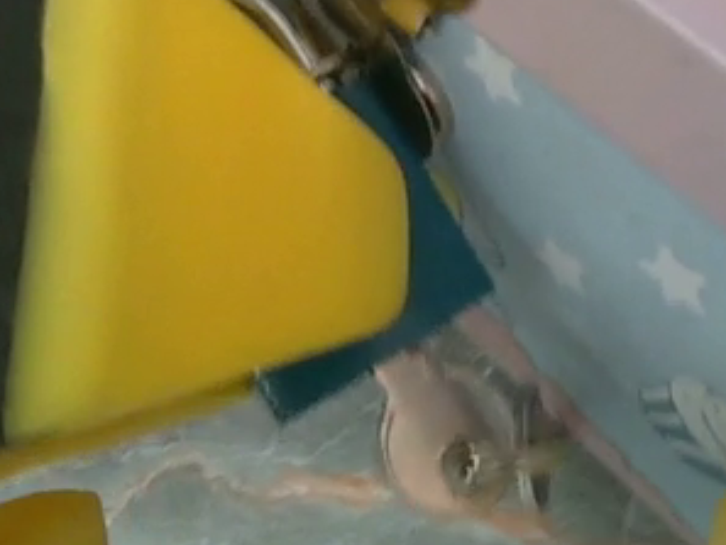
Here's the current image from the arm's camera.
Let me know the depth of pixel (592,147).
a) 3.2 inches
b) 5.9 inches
a

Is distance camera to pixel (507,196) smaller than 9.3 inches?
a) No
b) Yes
b

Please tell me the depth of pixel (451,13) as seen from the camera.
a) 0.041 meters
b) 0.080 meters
b

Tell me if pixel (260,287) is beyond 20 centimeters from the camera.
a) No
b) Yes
a

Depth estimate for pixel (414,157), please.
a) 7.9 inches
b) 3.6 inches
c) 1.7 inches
b

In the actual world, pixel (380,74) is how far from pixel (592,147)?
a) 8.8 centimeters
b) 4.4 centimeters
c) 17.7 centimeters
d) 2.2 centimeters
d

